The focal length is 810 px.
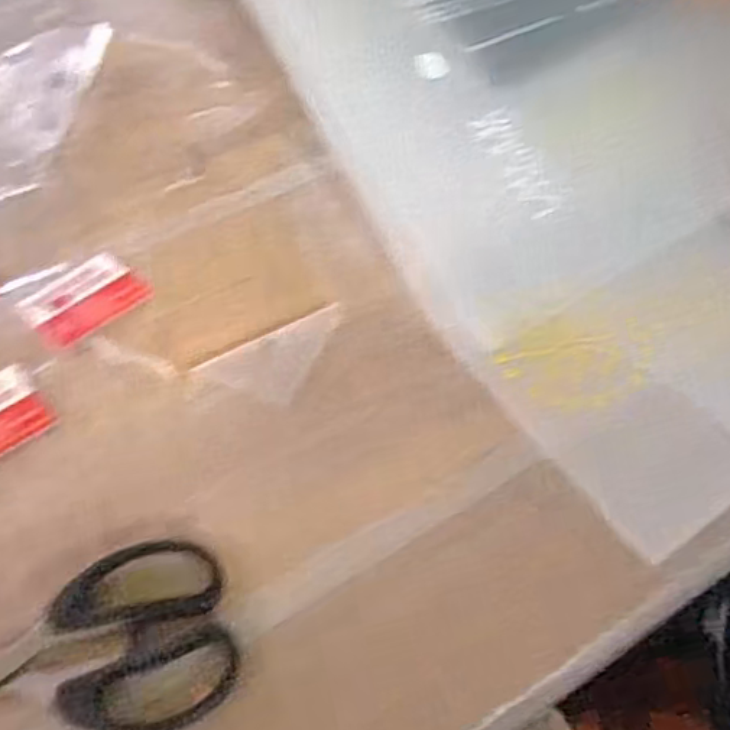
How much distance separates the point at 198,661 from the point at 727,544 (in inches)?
8.68

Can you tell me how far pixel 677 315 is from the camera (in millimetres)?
393

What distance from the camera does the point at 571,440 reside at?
0.357m

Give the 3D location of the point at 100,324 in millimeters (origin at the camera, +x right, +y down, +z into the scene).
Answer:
(-123, -18, 381)

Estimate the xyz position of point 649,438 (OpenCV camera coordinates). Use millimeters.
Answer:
(127, 33, 359)

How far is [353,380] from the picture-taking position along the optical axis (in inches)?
14.71

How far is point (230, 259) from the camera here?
41.2cm

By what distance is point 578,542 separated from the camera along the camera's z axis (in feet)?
1.066

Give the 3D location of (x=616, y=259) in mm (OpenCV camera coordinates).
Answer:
(129, -53, 418)

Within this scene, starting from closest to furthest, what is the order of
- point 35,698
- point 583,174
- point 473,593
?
point 35,698 → point 473,593 → point 583,174

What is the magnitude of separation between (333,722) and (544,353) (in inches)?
7.65

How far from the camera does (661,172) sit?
450 millimetres

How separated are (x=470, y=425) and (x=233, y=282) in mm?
137

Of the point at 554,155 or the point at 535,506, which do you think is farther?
the point at 554,155

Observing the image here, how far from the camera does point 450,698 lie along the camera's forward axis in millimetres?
290

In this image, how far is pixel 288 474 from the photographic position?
0.341 meters

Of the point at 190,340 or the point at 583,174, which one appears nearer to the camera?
the point at 190,340

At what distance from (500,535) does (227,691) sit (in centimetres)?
12.3

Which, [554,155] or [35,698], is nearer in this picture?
[35,698]

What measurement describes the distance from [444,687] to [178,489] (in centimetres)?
13.1

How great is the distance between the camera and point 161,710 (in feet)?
0.920

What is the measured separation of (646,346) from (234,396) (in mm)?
195

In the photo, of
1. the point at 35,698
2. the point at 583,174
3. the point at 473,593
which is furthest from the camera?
the point at 583,174
